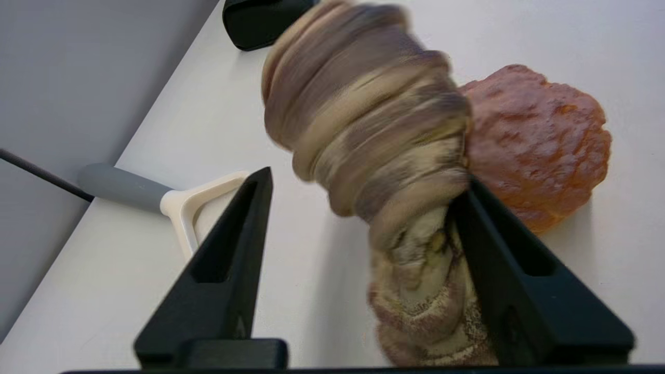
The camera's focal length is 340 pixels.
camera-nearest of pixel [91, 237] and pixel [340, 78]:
Pixel [340, 78].
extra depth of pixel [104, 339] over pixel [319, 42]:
0.102 metres.
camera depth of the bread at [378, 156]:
0.092 metres.
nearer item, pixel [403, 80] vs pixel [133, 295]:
Pixel [403, 80].
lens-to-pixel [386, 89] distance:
0.091 metres.
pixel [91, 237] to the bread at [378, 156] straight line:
0.241 metres.
